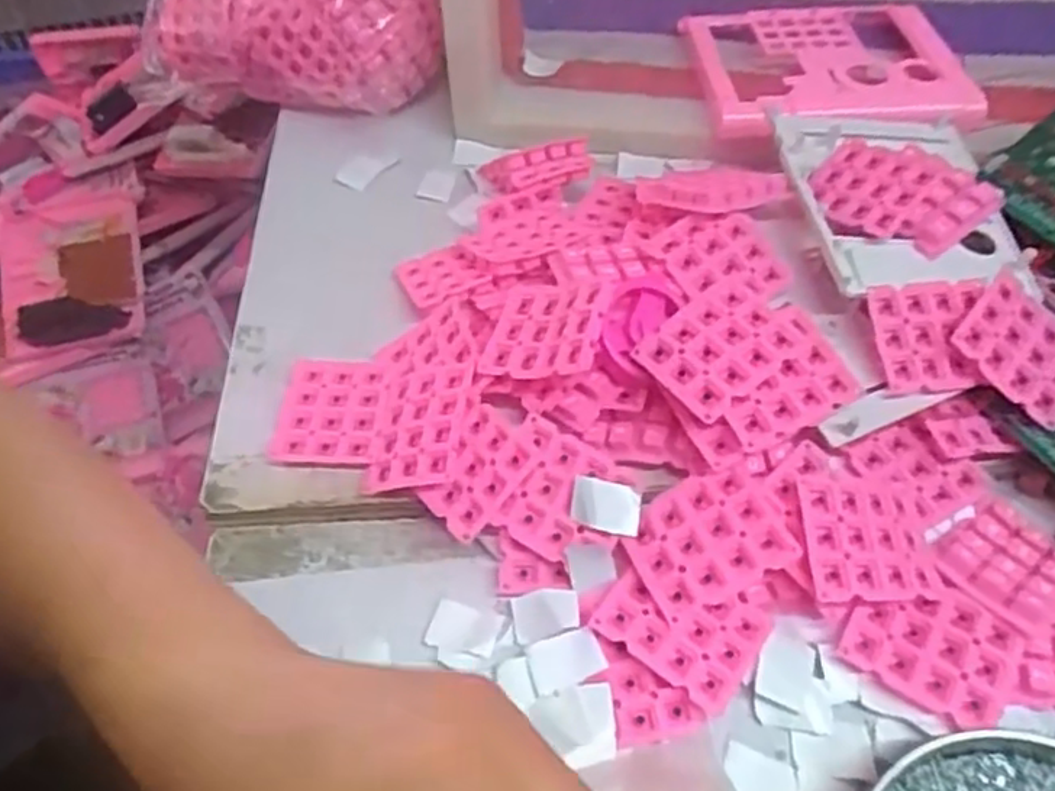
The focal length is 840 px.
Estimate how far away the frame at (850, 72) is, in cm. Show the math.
Edge pixels: (697, 76), (961, 63)
Real size: about 17.0 cm
Apparent size = sqrt((961 - 697)^2 + (76 - 63)^2) = 264 px
Distance = focal length * real size / apparent size = 840 * 17.0 / 264 = 54.1 cm
